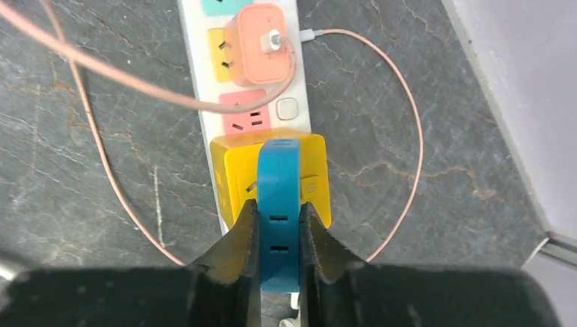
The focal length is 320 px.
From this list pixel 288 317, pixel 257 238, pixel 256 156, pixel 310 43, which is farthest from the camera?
pixel 288 317

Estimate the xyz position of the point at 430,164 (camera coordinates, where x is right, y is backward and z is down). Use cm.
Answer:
(14.6, -33.3, 0.1)

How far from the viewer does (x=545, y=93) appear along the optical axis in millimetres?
314

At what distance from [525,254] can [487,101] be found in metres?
0.219

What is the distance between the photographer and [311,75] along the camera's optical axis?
0.272 m

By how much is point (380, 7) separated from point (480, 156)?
19.7 centimetres

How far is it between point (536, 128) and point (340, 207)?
0.780ft

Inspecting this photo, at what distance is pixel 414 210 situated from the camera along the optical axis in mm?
336

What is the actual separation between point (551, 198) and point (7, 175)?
547 mm

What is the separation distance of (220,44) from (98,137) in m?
0.108

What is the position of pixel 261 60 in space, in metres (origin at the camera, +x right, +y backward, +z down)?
(-0.015, -0.184, -0.058)

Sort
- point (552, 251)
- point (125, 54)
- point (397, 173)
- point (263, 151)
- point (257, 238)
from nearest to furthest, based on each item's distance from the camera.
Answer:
1. point (257, 238)
2. point (263, 151)
3. point (125, 54)
4. point (397, 173)
5. point (552, 251)

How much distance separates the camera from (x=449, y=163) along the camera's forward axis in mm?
342

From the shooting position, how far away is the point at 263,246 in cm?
11.6

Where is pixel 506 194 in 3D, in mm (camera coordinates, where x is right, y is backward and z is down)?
(259, -382, 37)

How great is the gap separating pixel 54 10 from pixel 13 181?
0.378 feet

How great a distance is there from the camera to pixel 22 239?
219mm

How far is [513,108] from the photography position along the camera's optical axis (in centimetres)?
35.2

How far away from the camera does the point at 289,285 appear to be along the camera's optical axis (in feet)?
0.394

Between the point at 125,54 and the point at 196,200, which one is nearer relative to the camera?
the point at 125,54

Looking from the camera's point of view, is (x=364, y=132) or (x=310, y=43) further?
(x=364, y=132)

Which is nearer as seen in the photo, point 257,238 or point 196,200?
point 257,238

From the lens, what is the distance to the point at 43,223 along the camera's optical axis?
22.2 cm
